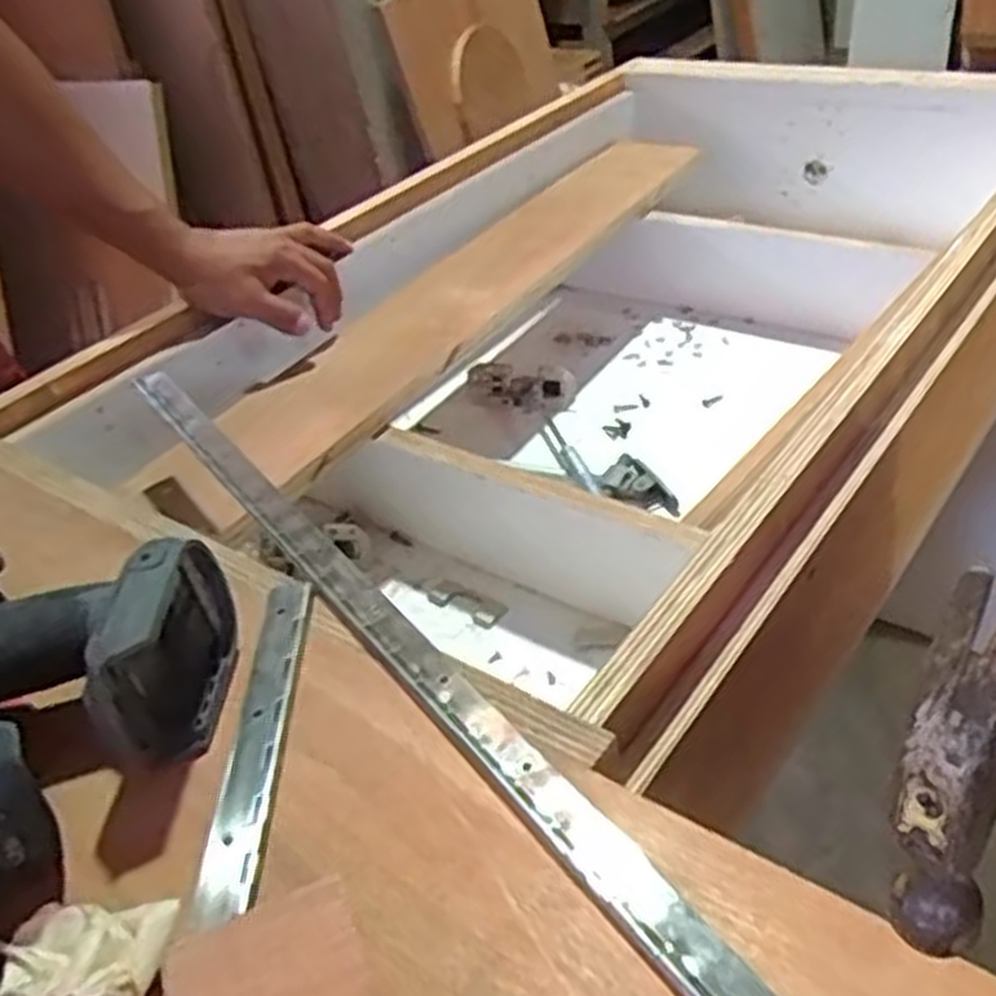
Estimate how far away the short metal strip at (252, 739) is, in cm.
42.9
